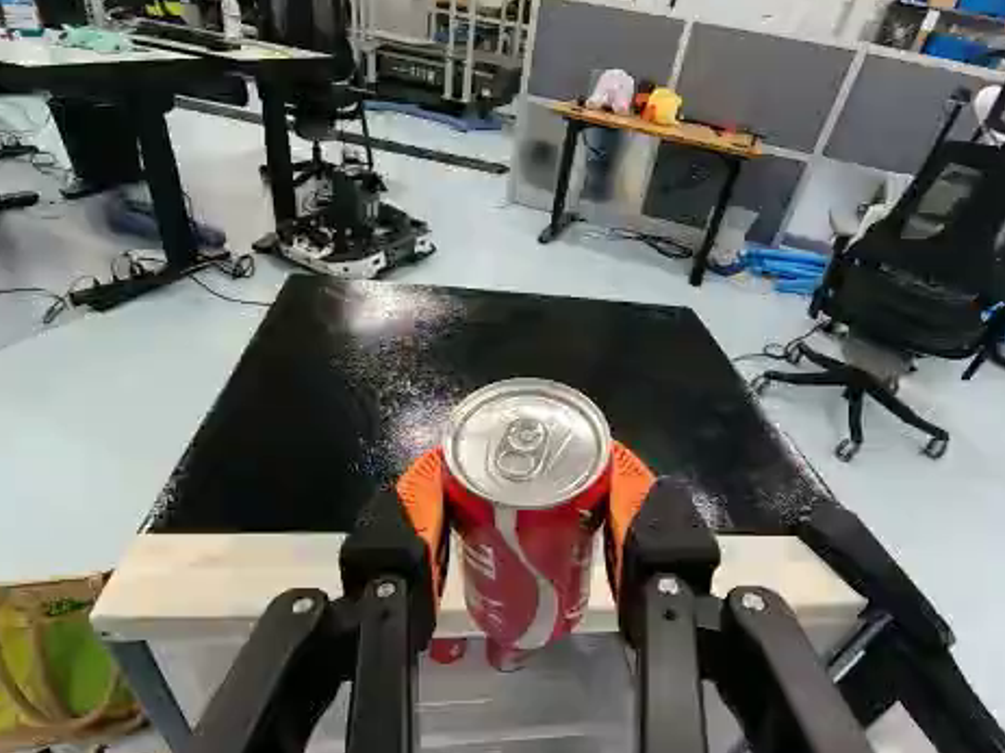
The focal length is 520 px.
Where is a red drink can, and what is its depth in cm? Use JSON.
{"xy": [528, 445], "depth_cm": 17.9}
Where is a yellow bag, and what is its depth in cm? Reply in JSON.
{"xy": [35, 680], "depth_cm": 79.4}
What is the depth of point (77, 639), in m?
0.813
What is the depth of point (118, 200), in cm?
261.9
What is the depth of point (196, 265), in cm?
207.7
